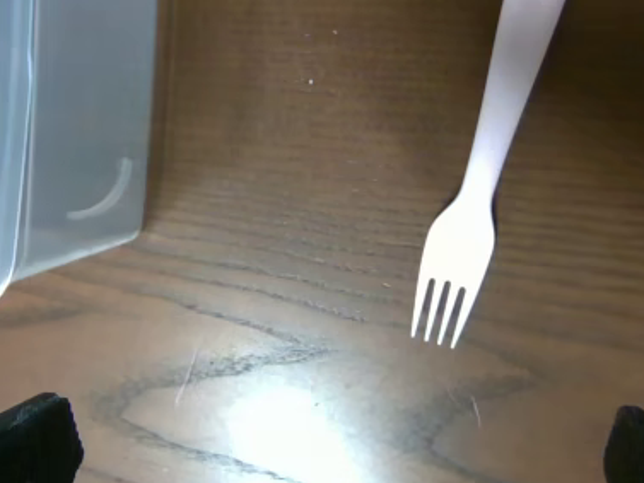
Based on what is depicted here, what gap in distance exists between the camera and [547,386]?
8.56 inches

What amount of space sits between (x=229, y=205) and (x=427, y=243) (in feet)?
0.272

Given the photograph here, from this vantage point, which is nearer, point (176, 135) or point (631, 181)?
point (631, 181)

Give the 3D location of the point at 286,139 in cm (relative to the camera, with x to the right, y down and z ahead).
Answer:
(-1.4, -4.2, 22.6)

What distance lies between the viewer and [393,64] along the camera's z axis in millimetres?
215

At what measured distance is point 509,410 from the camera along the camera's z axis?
0.725 feet

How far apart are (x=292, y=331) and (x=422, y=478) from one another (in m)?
0.082

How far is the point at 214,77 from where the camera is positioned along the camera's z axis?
0.750 feet

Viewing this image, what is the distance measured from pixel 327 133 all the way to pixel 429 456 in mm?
140

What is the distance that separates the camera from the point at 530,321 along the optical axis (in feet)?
0.709

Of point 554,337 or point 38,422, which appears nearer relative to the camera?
point 38,422

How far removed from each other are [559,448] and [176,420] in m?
0.162

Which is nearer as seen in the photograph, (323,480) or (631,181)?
(631,181)

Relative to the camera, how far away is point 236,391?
9.49 inches

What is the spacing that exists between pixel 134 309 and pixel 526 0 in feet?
0.664

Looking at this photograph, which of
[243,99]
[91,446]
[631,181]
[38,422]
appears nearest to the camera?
[38,422]

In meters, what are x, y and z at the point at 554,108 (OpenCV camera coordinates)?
(0.087, -0.050, 0.206)

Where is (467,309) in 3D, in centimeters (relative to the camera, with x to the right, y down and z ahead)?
(5.8, 2.7, 22.0)

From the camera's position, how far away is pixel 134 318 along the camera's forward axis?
0.246 meters

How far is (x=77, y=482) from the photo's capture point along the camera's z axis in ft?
0.853

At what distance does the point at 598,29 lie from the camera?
0.201 meters

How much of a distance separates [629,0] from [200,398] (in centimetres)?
23.2

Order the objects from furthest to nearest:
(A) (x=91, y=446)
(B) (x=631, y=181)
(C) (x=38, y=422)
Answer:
(A) (x=91, y=446)
(B) (x=631, y=181)
(C) (x=38, y=422)
